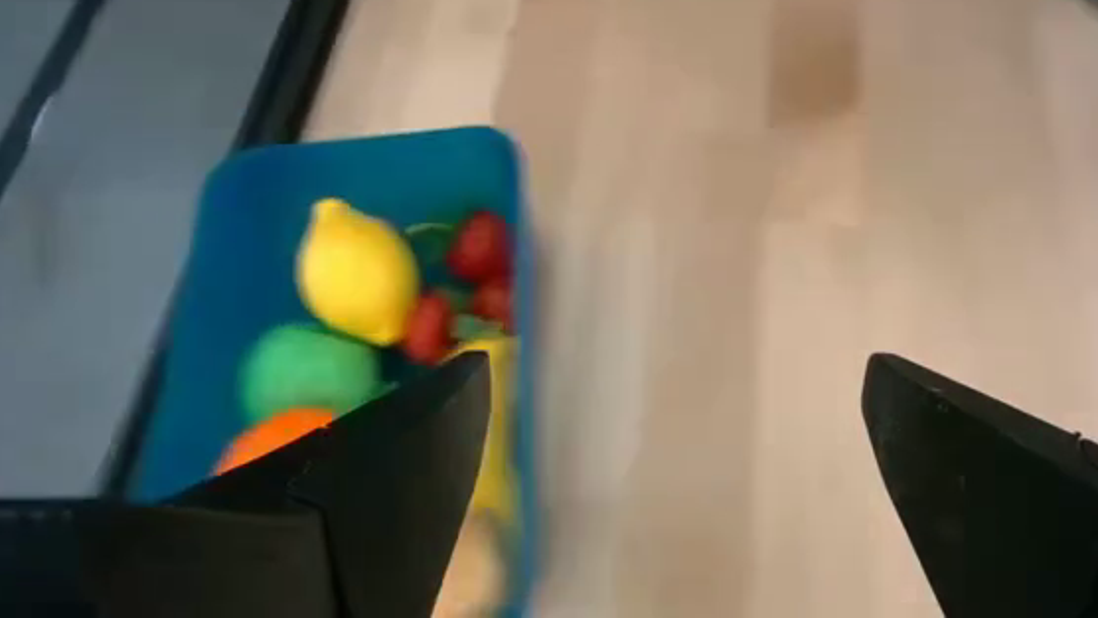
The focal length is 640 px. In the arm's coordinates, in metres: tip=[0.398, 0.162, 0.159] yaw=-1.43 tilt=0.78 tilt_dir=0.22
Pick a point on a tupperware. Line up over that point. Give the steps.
Tupperware: pixel (301, 194)
Going straight down, the gripper lands at: (680, 486)
Error right in the image ≈ -0.155 m
Error up in the image ≈ 0.112 m
Image right, in the arm's axes = (cos(yaw), sin(yaw)) = (cos(-1.43), sin(-1.43)) = (0.140, -0.990)
Image up, in the arm's axes = (-sin(yaw), cos(yaw)) = (0.990, 0.140)
Move = error right · image right + error up · image up = -0.155 · (0.140, -0.990) + 0.112 · (0.990, 0.140) = (0.089, 0.169) m
Goal = tip + move = (0.398, 0.162) + (0.089, 0.169) = (0.487, 0.331) m
Length of the move = √(0.089² + 0.169²) = 0.191 m
Already lined up (within 0.02 m)? 0.191 ≥ 0.02, so no
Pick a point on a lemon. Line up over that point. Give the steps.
Lemon: pixel (356, 271)
Going straight down, the gripper lands at: (680, 486)
Error right in the image ≈ -0.122 m
Error up in the image ≈ 0.074 m
Image right, in the arm's axes = (cos(yaw), sin(yaw)) = (cos(-1.43), sin(-1.43)) = (0.140, -0.990)
Image up, in the arm's axes = (-sin(yaw), cos(yaw)) = (0.990, 0.140)
Move = error right · image right + error up · image up = -0.122 · (0.140, -0.990) + 0.074 · (0.990, 0.140) = (0.056, 0.131) m
Goal = tip + move = (0.398, 0.162) + (0.056, 0.131) = (0.454, 0.293) m
Length of the move = √(0.056² + 0.131²) = 0.142 m
Already lined up (within 0.02 m)? 0.142 ≥ 0.02, so no
